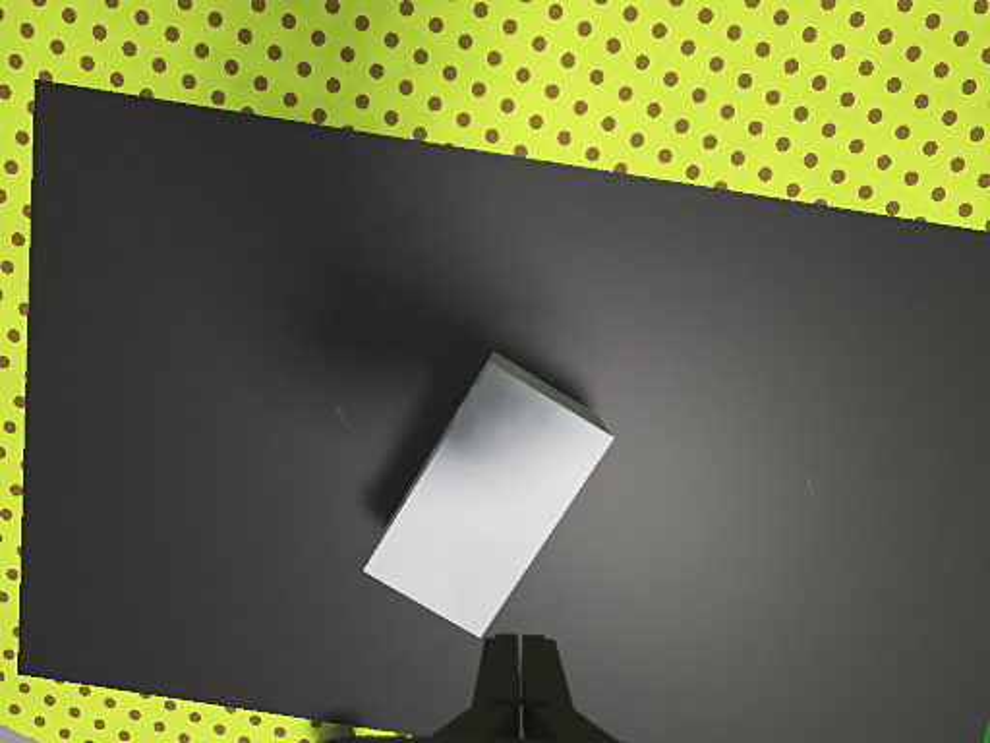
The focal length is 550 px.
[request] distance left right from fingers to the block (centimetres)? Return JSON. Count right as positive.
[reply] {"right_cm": -1.1}
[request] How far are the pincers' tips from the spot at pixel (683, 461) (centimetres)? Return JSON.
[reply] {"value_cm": 15.4}
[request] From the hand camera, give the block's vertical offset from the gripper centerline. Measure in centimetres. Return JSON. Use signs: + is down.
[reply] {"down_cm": -1.2}
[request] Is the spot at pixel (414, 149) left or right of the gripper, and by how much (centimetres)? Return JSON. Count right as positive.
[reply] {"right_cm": -4.5}
